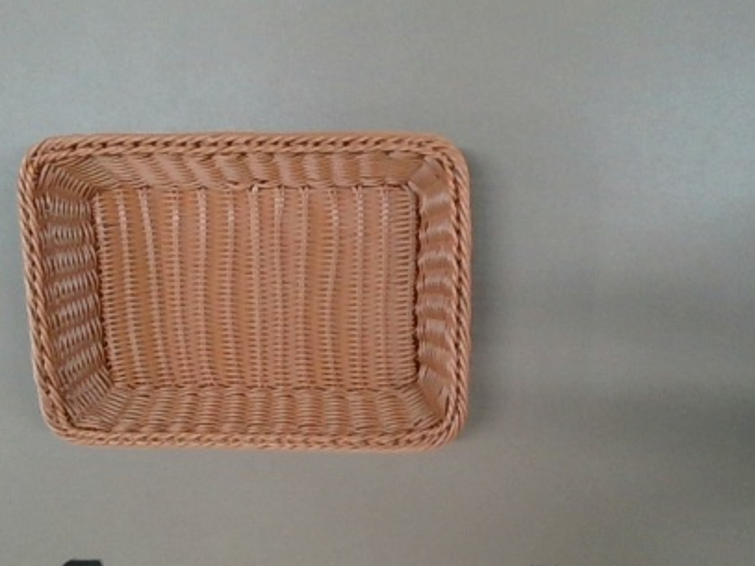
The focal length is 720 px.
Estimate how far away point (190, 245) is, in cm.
61.0
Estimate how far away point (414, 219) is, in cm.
60.0
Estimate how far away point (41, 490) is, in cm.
65.5
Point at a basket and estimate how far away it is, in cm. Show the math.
Location: (238, 290)
Edges: (28, 292), (468, 292)
Size in the image = 468 − 28 = 440 px
True size ≈ 34.4 cm
Distance from the camera = focal length × true size / size in the image = 720 × 34.4 / 440 = 56.3 cm
